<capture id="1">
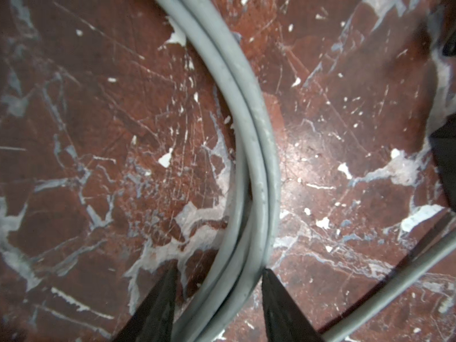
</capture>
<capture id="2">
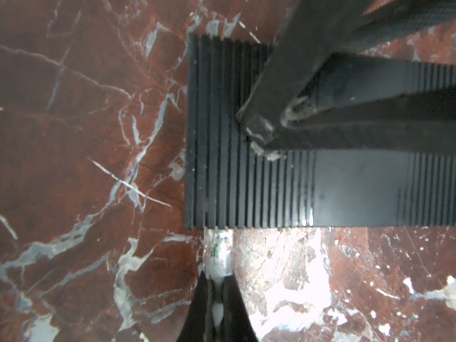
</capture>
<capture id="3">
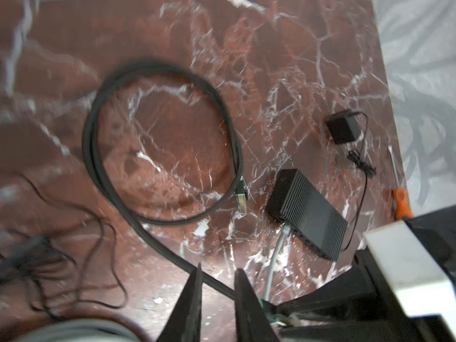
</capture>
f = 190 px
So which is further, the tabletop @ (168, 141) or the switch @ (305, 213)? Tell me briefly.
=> The switch, I'd say.
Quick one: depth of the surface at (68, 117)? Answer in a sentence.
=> The surface at (68, 117) sits about 6.4 in away.
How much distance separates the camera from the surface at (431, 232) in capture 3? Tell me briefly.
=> Maybe 3.7 in.
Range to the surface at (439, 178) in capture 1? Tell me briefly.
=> Looks like 4.5 in.
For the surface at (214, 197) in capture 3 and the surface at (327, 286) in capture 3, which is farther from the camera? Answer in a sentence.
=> The surface at (214, 197) in capture 3 is further.
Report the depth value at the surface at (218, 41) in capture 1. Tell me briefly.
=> Around 2.9 in.
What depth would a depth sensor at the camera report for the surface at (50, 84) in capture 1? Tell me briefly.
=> About 2.8 in.
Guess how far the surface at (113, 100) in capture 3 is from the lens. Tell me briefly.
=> Maybe 7.1 in.
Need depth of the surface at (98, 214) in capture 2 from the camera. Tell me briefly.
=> About 3.5 in.
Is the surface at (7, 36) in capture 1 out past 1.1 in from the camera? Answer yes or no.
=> Yes
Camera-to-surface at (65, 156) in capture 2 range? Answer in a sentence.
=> The surface at (65, 156) in capture 2 sits about 3.3 in away.
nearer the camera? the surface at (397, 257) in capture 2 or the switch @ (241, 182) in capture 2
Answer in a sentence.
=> The switch @ (241, 182) in capture 2 sits closer.
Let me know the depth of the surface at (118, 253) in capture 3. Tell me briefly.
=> Maybe 6.9 in.
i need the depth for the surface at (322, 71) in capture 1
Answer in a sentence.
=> I'd estimate 3.6 in.
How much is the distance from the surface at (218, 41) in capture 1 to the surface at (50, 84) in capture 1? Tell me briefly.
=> About 2.7 in.
